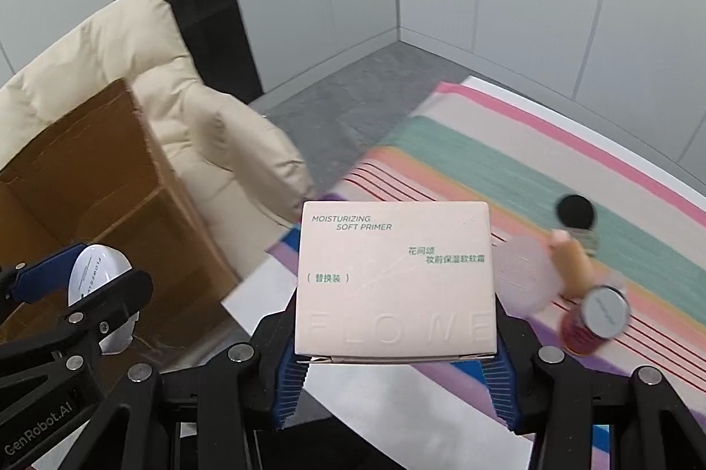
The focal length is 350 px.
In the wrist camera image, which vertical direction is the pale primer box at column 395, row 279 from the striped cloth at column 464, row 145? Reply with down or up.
down
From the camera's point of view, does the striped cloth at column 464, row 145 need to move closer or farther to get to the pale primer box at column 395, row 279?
closer
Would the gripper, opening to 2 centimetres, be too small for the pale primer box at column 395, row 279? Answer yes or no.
yes
